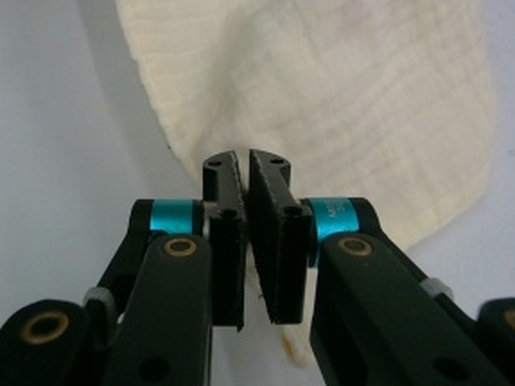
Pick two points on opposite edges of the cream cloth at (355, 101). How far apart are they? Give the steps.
Real size: about 15.9 cm
Opposite edges: (151, 101), (496, 101)
Size in the image = 496 - 151 = 345 px
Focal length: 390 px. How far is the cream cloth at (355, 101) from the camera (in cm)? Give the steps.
Distance = focal length * real size / size in the image = 390 * 15.9 / 345 = 18.0 cm
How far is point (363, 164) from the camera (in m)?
0.155
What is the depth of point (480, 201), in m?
0.154
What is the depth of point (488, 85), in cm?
18.5
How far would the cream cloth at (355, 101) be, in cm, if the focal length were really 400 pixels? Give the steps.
Distance = focal length * real size / size in the image = 400 * 15.9 / 345 = 18.4 cm
